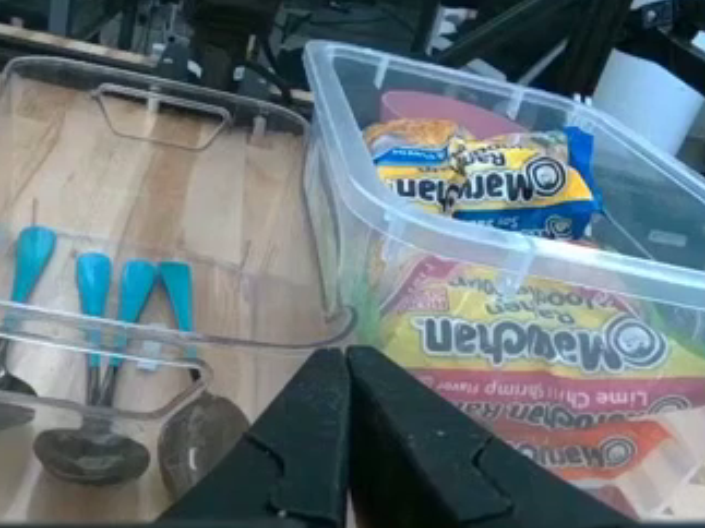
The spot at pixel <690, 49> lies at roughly 74.7 centimetres from the camera.
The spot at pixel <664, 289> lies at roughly 22.2 centimetres from the camera.
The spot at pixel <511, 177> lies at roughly 33.5 centimetres from the camera.
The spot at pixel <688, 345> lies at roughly 24.6 centimetres from the camera.
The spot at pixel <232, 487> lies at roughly 6.3 centimetres from the camera.
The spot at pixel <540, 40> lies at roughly 74.1 centimetres from the camera.
